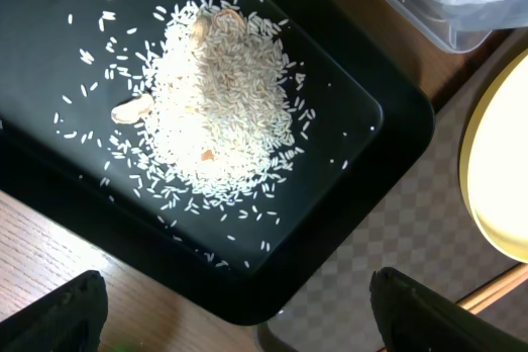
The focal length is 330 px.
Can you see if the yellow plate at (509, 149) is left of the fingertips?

no

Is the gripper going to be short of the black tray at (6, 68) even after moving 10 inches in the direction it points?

no

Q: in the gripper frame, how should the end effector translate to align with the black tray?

left: 5.4 inches, up: 1.6 inches

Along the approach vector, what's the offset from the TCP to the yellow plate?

6.2 inches

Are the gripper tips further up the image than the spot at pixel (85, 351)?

yes

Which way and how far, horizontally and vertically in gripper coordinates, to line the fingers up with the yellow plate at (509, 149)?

right: 8.1 inches, down: 0.8 inches

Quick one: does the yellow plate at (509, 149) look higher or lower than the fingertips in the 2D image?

higher

